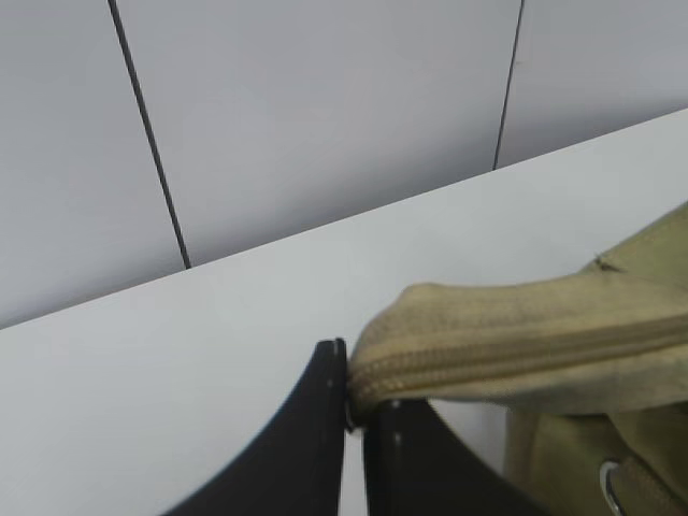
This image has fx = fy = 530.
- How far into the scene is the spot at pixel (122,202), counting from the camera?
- The distance between the camera and the spot at pixel (122,202) comes out to 44.9 cm.
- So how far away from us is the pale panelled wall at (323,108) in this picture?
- In this image, the depth of the pale panelled wall at (323,108) is roughly 48.3 cm.
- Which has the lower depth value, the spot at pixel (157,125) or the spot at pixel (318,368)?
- Of the spot at pixel (157,125) and the spot at pixel (318,368), the one in front from the camera's view is the spot at pixel (318,368).
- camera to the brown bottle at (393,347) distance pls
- No brown bottle in view, so I can't say.
